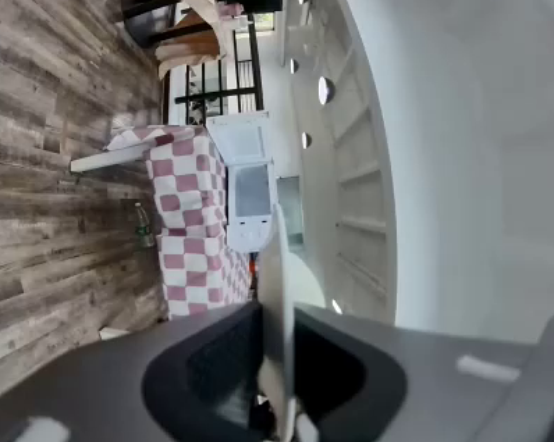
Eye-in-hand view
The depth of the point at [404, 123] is 73.1 in.
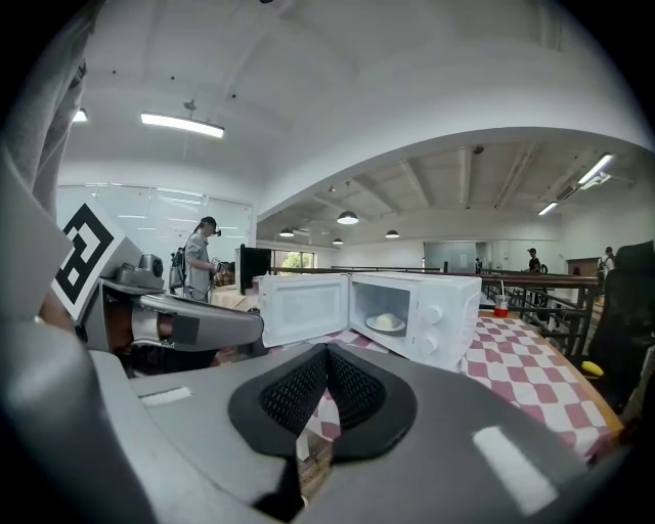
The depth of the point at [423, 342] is 12.8 in.
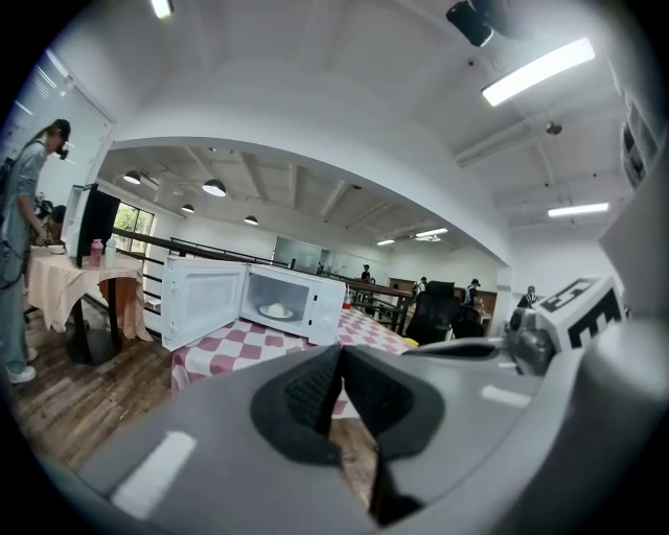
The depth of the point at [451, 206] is 85.8 in.
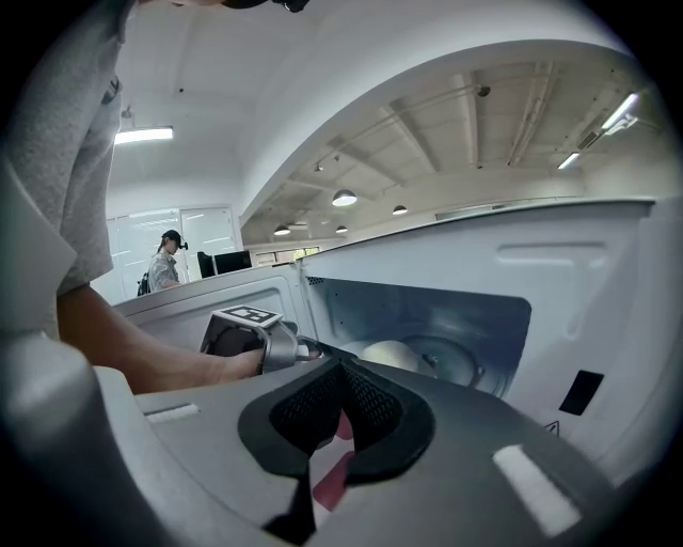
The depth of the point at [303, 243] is 215.5 in.
